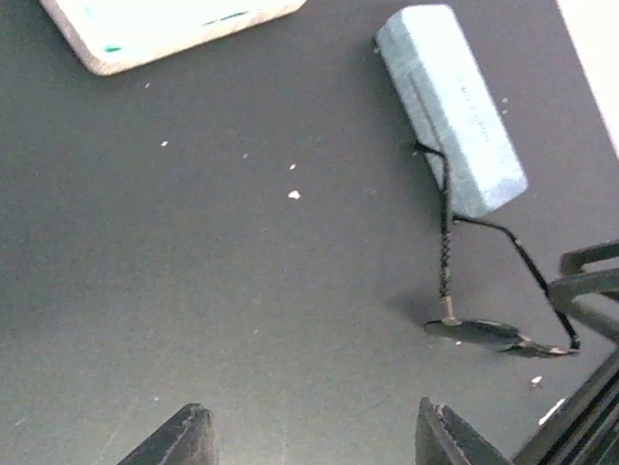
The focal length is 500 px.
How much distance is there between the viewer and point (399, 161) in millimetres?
363

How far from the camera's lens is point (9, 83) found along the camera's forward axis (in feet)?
0.733

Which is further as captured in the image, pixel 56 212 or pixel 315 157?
pixel 315 157

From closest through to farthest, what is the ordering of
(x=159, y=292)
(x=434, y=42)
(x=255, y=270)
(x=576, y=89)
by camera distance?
(x=159, y=292) < (x=255, y=270) < (x=434, y=42) < (x=576, y=89)

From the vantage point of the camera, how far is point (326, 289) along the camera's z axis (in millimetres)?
294

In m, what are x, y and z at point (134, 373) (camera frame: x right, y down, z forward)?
(-0.078, 0.063, 0.219)

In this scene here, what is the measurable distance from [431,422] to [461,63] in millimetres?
352

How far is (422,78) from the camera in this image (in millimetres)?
364

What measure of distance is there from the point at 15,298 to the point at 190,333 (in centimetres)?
7.6

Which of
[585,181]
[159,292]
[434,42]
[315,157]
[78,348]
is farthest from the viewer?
[585,181]

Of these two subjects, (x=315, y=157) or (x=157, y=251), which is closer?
(x=157, y=251)

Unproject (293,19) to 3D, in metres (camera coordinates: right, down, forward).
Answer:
(-0.010, -0.141, 0.338)

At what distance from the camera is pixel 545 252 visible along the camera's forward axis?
17.71 inches

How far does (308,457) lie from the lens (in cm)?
25.7

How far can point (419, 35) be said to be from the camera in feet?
1.186

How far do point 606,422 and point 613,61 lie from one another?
471 mm

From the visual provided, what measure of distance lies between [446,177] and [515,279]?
0.112 meters

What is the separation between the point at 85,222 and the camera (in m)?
0.226

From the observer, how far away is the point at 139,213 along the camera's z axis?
24.1cm

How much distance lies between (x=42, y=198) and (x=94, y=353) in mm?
71

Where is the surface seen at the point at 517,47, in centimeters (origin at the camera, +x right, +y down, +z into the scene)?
(21.7, -19.2, 52.3)

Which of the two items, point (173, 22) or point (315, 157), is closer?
point (173, 22)

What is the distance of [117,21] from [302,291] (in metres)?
0.171
